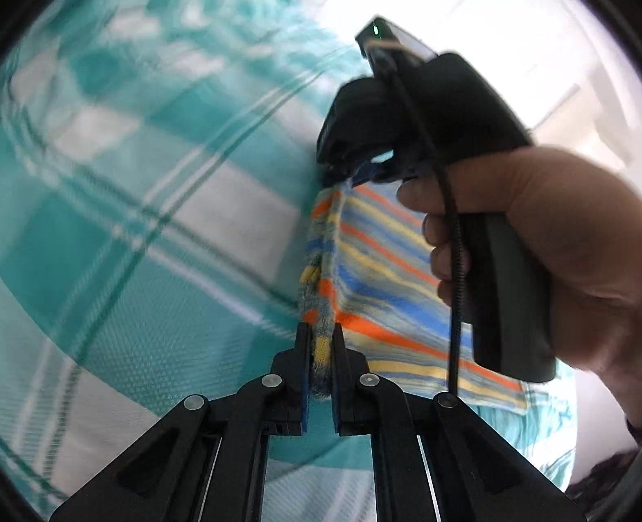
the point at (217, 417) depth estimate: 6.2 centimeters
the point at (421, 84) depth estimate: 7.6 centimeters
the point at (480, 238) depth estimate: 8.6 centimeters
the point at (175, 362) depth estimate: 9.5 centimeters
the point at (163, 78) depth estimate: 17.5 centimeters
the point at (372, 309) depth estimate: 16.5 centimeters
